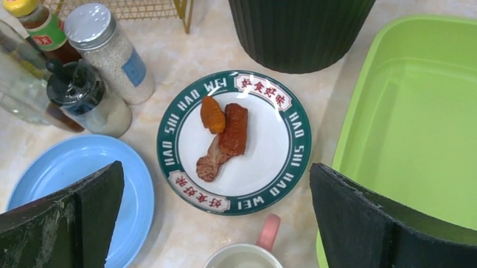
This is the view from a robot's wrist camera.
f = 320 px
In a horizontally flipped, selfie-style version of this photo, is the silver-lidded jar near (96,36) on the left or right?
right
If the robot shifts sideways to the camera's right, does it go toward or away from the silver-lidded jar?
away from
